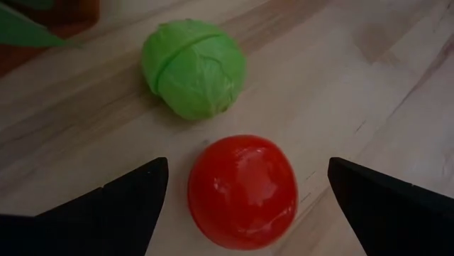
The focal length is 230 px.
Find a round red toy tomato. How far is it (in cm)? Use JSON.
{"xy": [242, 190], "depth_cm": 9.7}
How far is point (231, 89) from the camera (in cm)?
11.6
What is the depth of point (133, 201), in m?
0.076
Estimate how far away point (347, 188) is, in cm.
9.2
